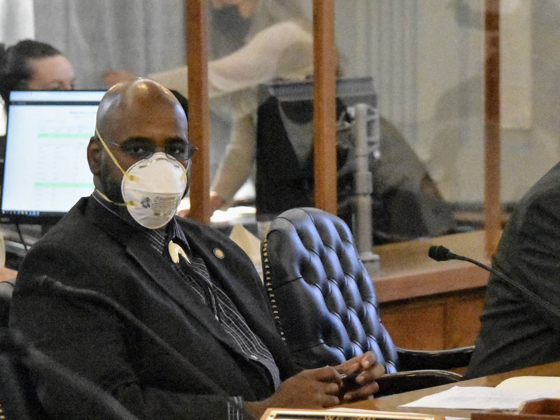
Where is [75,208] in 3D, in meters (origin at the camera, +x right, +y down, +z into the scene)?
(-0.42, 0.00, 5.59)

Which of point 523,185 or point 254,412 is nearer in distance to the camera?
point 254,412

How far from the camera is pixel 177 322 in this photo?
17.6ft

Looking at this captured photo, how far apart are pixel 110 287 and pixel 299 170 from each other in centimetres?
442

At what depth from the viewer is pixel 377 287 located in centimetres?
977

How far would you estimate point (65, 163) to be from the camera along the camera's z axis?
28.1 ft

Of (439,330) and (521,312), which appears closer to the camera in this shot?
(521,312)

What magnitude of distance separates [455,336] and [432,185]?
83 centimetres

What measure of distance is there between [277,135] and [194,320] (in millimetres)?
4224

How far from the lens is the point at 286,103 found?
9695mm

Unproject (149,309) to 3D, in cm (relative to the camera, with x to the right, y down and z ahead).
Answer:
(-25, 19, 533)

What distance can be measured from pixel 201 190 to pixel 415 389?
9.62ft

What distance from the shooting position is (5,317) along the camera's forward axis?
5191 millimetres

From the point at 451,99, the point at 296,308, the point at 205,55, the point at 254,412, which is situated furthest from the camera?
the point at 451,99

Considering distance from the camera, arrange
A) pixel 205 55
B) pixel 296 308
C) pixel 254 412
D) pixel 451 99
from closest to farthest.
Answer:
1. pixel 254 412
2. pixel 296 308
3. pixel 205 55
4. pixel 451 99

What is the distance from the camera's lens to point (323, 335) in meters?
6.57

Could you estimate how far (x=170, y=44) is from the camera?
9.49 metres

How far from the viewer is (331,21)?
9.72m

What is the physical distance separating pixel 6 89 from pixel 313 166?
3.80 ft

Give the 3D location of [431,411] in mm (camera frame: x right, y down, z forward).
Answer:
(262, 349, 4722)

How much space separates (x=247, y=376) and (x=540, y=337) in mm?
1228

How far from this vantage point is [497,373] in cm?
655

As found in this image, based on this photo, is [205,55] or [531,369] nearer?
[531,369]
